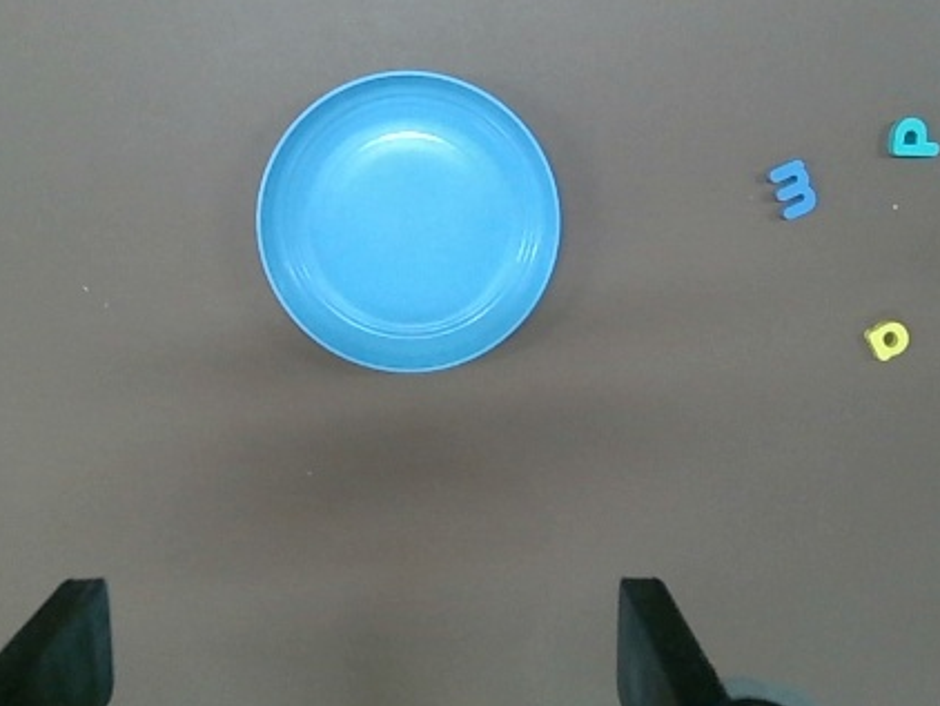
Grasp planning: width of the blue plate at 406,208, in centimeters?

19.7 cm.

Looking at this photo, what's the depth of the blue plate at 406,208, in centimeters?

57.9 cm.

